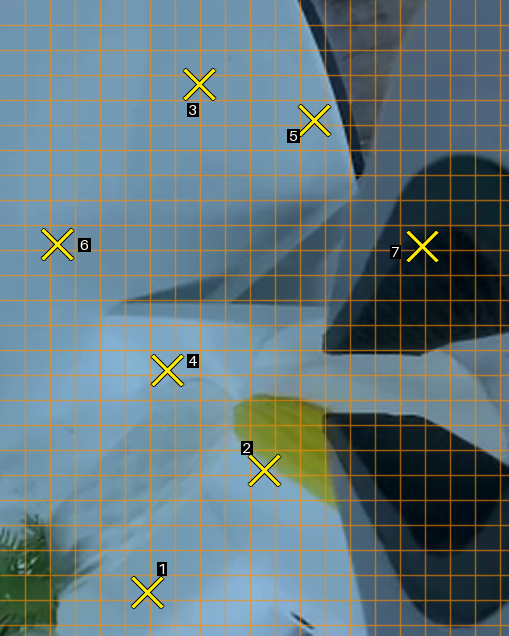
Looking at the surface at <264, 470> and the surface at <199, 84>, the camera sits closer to the surface at <264, 470>.
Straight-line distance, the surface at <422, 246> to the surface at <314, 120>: 69.3 cm.
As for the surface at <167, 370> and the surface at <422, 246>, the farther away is the surface at <167, 370>.
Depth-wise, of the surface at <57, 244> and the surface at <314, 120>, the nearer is the surface at <57, 244>.
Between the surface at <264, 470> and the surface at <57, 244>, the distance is 30.3 cm.
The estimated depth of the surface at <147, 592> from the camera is 39.5 cm.
